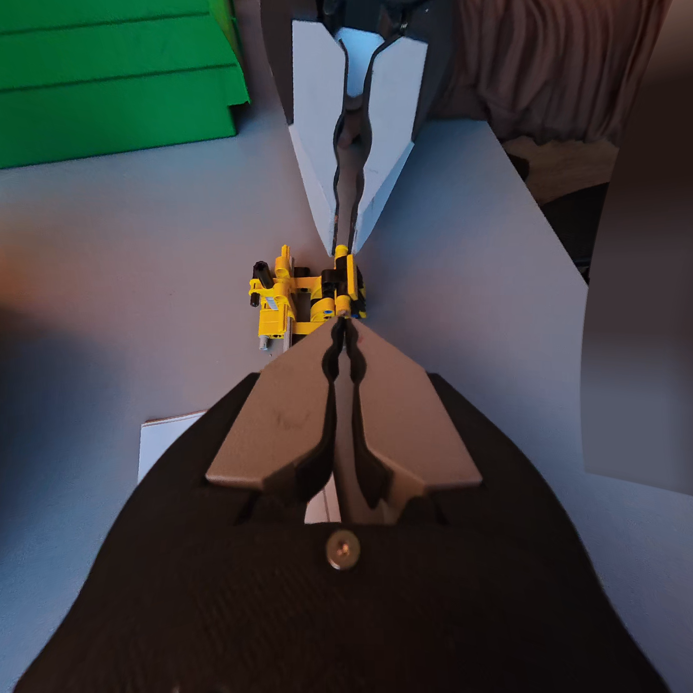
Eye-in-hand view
**Question:** Where along the depth axis is the grey table near x=131, y=243, counting from the camera in m? Just the number.
**Answer:** 0.207

**Question:** Where along the depth axis is point x=43, y=65, counting from the camera in m? Just the number.
**Answer:** 0.175

**Question:** Where along the depth axis is point x=405, y=175, counting from the camera in m? Just the number.
**Answer:** 0.235

**Question:** Where along the depth axis is point x=289, y=376, counting from the camera in m? Just the number.
**Answer:** 0.094

**Question:** Where along the depth axis is point x=479, y=204, counting from the camera in m? Just the number.
**Answer:** 0.227

**Question:** Where along the depth axis is point x=0, y=379, counting from the camera in m? Just the number.
**Answer:** 0.173

